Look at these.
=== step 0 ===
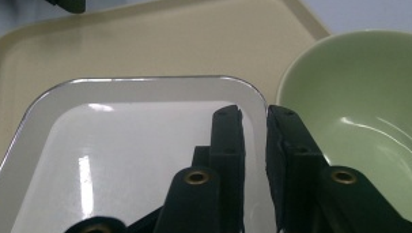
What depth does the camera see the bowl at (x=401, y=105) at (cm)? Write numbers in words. Eighteen centimetres.
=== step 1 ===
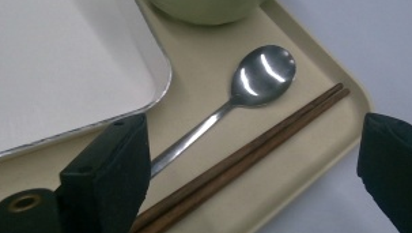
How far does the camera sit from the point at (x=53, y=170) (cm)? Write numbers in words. Fifteen centimetres.
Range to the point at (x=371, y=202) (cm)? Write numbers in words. Eighteen centimetres.
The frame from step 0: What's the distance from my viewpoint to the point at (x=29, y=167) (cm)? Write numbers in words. Nineteen centimetres.
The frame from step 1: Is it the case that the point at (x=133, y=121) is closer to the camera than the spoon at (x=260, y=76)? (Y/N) Y.
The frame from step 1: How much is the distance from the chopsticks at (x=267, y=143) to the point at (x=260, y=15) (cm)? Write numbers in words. Twelve centimetres.
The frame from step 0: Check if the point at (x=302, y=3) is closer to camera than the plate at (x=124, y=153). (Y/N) N.
